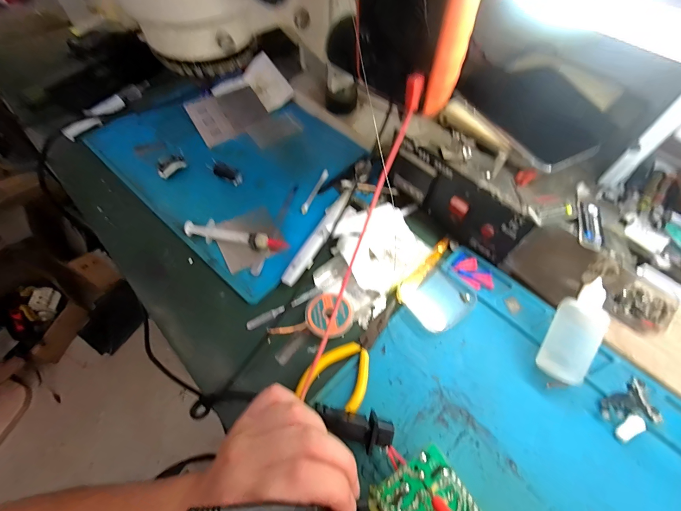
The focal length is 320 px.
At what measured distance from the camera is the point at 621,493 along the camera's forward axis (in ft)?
0.79

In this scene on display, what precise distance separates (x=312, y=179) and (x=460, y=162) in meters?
0.18

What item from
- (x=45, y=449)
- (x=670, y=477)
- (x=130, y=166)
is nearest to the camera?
(x=670, y=477)

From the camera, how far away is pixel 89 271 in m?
0.99

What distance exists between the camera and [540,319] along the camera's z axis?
1.007 ft

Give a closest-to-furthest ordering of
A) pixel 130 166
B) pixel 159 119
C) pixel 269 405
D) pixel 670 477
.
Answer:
pixel 269 405 → pixel 670 477 → pixel 130 166 → pixel 159 119

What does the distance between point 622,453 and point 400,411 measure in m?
0.17

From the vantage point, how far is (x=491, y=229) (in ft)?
1.01

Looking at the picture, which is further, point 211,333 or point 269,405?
point 211,333

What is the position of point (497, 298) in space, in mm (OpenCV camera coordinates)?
(157, 43, 319)

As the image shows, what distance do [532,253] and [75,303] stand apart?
125.8cm

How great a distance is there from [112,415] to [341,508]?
43.25 inches

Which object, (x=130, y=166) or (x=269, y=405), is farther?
(x=130, y=166)

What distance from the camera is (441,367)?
0.943 feet

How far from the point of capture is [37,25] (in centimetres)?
52.7

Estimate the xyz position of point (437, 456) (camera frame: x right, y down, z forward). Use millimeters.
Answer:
(71, 146, 232)

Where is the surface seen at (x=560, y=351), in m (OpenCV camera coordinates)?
(0.187, 0.082, 0.270)

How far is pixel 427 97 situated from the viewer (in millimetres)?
242

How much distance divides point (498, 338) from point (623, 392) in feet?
0.35

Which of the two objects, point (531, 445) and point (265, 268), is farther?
point (265, 268)

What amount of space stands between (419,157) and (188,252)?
26.3cm

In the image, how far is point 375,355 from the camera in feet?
0.95

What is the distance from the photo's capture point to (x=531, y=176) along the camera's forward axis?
0.932ft
